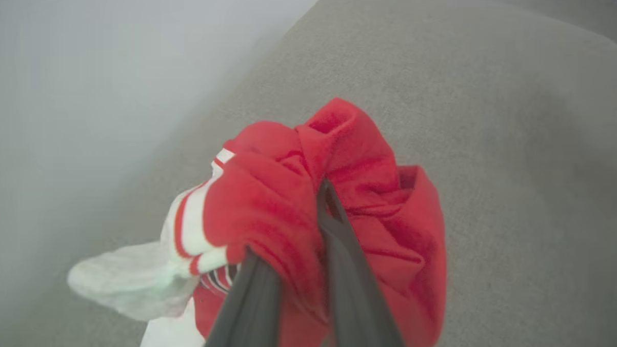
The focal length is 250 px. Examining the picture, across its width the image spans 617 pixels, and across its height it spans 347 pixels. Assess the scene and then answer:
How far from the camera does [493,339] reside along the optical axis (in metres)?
0.19

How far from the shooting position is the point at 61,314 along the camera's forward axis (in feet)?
0.76

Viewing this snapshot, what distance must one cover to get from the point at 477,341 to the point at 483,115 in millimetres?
241

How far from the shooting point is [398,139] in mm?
283

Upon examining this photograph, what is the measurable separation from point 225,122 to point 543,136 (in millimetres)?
391

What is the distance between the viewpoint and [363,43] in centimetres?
39.1

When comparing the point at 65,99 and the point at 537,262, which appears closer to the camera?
the point at 537,262

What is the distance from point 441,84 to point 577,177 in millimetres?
182

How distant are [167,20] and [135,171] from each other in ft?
0.88

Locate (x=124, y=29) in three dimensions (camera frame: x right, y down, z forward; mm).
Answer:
(-251, -197, 331)

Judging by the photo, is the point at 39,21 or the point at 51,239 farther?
the point at 51,239

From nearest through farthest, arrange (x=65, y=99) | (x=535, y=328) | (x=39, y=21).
(x=535, y=328)
(x=39, y=21)
(x=65, y=99)

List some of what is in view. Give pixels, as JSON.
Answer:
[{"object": "white sleeve", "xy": [125, 278]}]

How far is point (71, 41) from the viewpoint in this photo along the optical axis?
295 mm

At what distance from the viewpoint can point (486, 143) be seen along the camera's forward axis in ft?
0.90

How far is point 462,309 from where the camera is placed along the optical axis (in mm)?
200

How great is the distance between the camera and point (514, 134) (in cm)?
28.0

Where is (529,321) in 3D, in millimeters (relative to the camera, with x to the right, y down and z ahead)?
(182, 122, 196)
